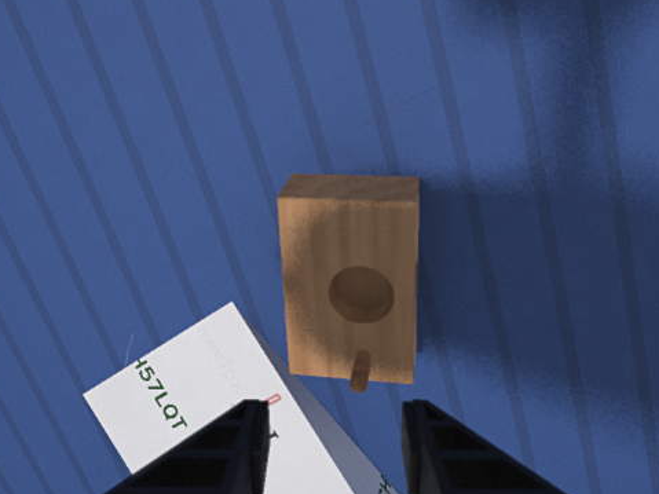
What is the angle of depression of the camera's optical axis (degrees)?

About 61 deg.

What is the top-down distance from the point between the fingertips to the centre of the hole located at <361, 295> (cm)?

About 1.2 centimeters.

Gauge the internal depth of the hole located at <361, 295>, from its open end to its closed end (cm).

About 0.8 centimeters.

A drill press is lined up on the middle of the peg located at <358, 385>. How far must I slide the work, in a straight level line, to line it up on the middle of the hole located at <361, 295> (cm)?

About 2.2 centimeters.

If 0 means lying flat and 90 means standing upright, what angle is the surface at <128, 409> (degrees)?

About 15 deg.

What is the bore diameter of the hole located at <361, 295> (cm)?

About 2.0 centimeters.

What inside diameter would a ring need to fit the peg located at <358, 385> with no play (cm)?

About 0.5 centimeters.

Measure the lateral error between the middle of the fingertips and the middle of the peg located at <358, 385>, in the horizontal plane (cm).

About 3.4 centimeters.

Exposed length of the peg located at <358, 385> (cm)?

About 1.3 centimeters.

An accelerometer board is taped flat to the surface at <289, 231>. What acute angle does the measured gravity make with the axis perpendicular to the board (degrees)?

About 0 deg.

